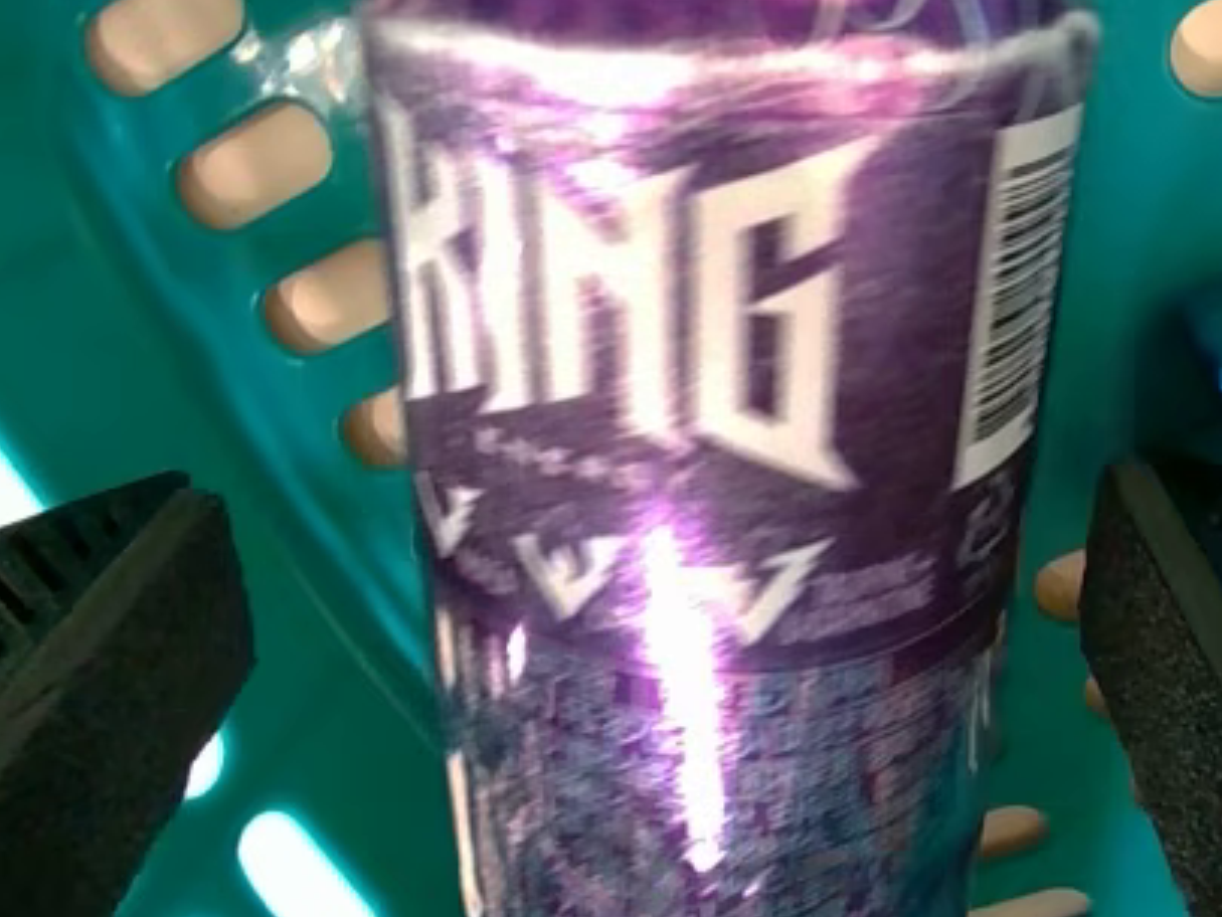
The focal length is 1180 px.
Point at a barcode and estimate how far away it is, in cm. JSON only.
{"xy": [1027, 212], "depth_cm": 8.3}
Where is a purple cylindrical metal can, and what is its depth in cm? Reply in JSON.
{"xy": [725, 131], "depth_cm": 7.2}
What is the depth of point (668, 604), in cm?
8.5
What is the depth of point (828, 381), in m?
0.080
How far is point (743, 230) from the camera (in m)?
0.075
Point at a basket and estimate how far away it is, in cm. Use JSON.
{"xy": [79, 266], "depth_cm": 12.8}
